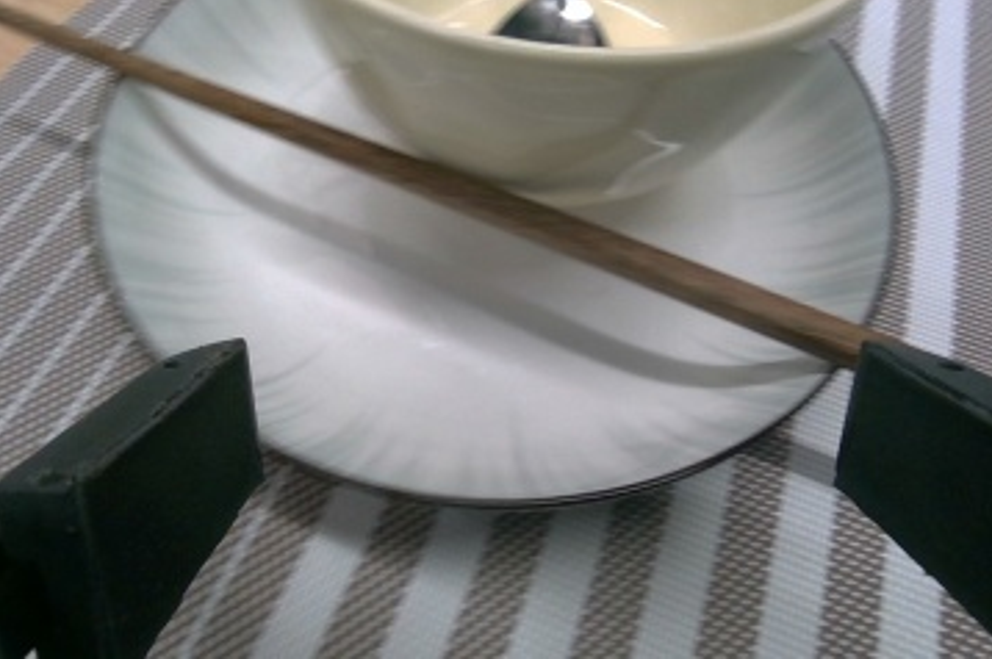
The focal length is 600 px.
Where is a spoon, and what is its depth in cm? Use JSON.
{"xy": [530, 23], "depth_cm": 14.4}
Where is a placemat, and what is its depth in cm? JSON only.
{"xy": [732, 566], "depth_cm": 12.4}
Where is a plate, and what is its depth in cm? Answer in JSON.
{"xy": [477, 375], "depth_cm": 13.5}
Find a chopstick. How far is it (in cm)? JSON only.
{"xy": [818, 333], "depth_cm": 10.3}
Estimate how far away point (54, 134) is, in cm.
17.1
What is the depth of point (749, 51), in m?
0.087
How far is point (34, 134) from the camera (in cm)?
17.1
